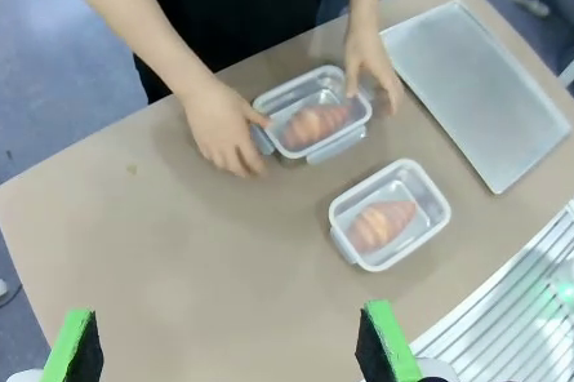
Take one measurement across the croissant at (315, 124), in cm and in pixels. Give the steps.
Real size ≈ 5.8 cm
Edges: (307, 108), (322, 138)
Size in the image = sqrt((322 - 307)^2 + (138 - 108)^2) = 34 px
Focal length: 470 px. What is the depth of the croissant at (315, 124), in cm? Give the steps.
Depth = focal length * real size / size in the image = 470 * 5.8 / 34 = 80.2 cm
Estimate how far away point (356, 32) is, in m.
0.750
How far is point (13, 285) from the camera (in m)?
1.618
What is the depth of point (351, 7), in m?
0.766
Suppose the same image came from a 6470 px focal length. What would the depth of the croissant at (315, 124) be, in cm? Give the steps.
Depth = focal length * real size / size in the image = 6470 * 5.8 / 34 = 1103.7 cm
